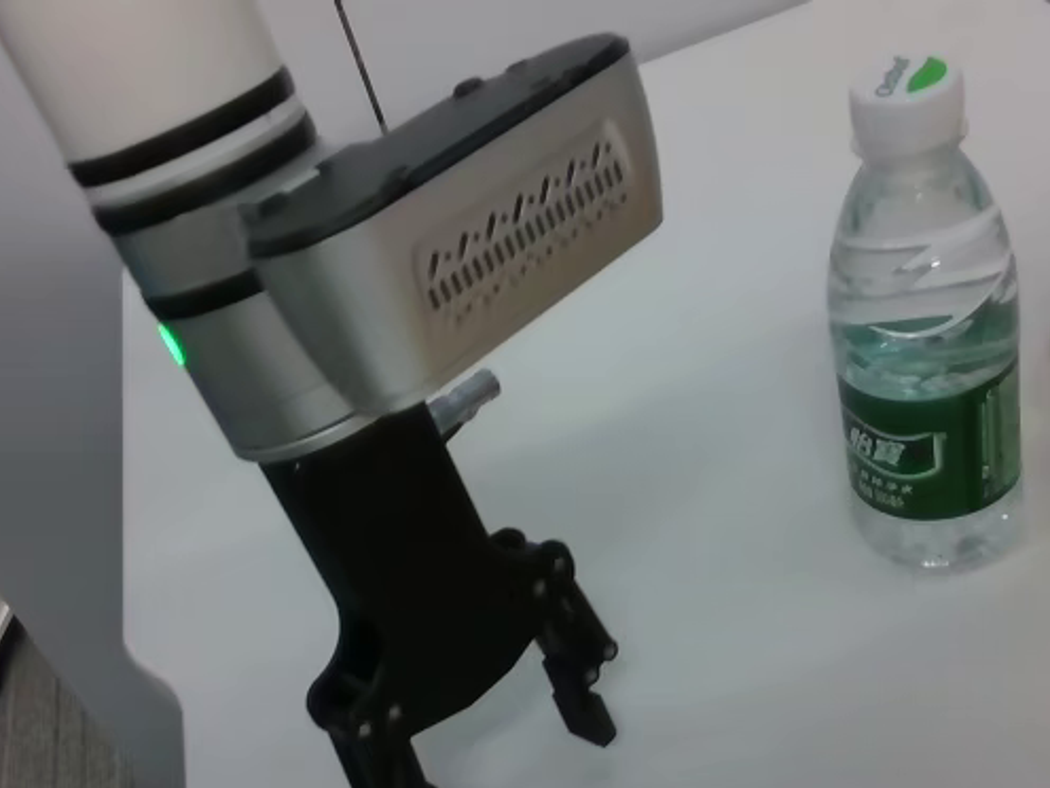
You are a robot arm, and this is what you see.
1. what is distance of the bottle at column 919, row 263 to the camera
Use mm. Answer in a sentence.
The bottle at column 919, row 263 sits 397 millimetres from the camera.
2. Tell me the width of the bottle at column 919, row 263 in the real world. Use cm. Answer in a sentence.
The bottle at column 919, row 263 is approximately 5.7 centimetres in width.
